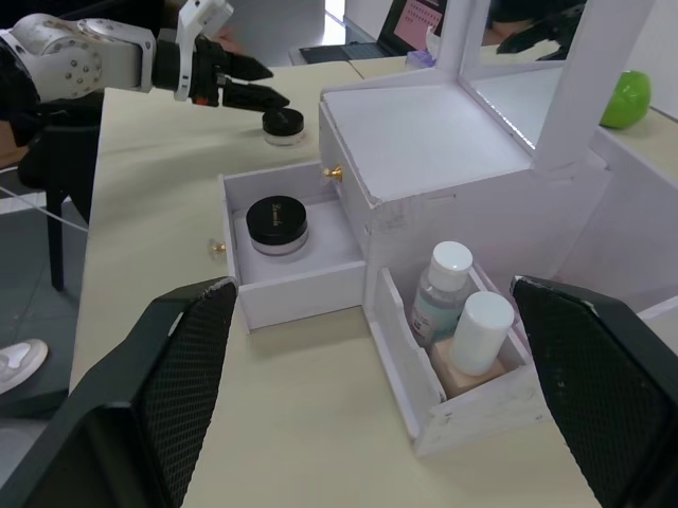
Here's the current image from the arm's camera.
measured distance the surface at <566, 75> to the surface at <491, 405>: 19.0 cm
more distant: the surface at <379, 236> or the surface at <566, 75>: The surface at <379, 236>
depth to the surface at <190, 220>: 41.6 cm
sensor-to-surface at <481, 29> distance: 34.1 cm
